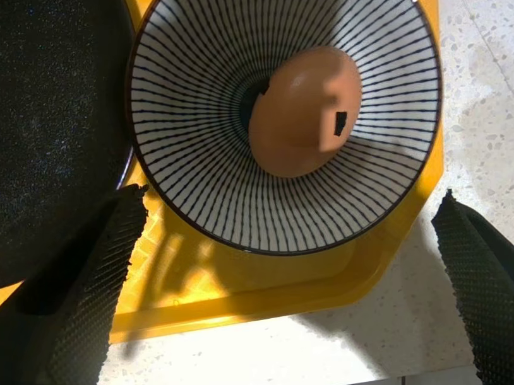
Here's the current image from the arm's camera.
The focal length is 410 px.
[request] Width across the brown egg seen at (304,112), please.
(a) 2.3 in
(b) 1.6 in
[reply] b
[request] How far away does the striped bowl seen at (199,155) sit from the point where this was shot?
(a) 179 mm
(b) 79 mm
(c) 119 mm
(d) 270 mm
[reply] a
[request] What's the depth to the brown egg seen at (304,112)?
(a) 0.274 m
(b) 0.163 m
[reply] b
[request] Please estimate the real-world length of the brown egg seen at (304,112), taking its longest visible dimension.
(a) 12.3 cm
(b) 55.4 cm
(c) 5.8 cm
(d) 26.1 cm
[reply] c
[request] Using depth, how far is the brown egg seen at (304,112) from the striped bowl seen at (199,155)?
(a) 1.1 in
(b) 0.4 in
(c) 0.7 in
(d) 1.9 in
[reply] d
